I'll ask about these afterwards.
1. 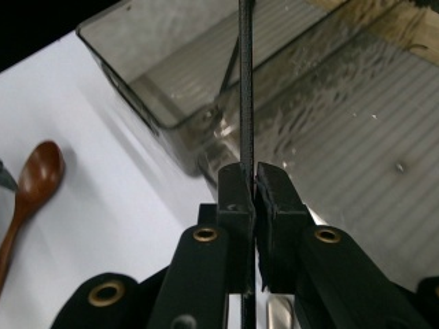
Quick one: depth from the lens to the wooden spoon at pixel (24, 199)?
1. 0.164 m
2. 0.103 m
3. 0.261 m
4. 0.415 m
3
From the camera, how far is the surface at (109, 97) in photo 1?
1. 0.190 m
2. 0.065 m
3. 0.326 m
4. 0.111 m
3
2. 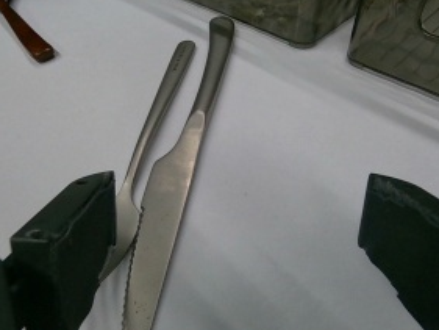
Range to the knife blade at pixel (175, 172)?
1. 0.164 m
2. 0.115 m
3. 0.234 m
1
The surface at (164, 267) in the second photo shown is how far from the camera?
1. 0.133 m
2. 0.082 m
1
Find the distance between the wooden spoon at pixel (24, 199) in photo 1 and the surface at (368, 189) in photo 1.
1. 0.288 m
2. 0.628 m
1
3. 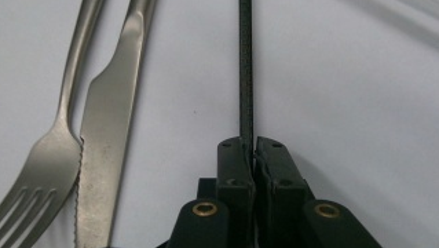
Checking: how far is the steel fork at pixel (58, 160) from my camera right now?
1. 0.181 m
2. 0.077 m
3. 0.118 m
3
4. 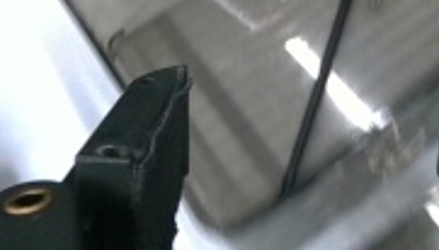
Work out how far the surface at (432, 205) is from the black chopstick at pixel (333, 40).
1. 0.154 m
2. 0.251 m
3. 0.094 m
3
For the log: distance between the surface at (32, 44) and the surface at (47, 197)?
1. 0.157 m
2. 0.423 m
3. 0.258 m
3
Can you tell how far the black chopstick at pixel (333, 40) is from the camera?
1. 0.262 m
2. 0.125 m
1
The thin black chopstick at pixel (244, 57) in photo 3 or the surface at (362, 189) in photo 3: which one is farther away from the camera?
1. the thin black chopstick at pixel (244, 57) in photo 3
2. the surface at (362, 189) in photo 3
1
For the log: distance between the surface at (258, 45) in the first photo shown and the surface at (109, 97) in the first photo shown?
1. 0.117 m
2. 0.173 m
2
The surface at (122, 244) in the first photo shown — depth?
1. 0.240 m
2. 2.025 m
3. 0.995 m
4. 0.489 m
1
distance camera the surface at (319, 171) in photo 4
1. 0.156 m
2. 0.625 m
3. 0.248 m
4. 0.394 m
1
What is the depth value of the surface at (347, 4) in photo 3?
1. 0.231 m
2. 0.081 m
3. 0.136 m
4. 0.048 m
3
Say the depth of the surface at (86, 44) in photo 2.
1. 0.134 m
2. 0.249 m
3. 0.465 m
2
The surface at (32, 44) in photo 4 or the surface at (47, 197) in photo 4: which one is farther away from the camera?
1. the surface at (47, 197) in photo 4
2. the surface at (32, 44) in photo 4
2
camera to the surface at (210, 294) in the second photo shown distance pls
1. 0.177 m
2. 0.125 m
2
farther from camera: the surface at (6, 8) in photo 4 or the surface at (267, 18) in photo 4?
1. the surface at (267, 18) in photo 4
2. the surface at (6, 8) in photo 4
2
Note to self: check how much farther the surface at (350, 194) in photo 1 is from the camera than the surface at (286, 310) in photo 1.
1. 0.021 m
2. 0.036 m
2
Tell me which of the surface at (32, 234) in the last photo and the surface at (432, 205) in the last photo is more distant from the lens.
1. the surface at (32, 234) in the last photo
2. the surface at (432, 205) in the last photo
2
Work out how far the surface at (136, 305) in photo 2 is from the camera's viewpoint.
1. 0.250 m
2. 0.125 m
2
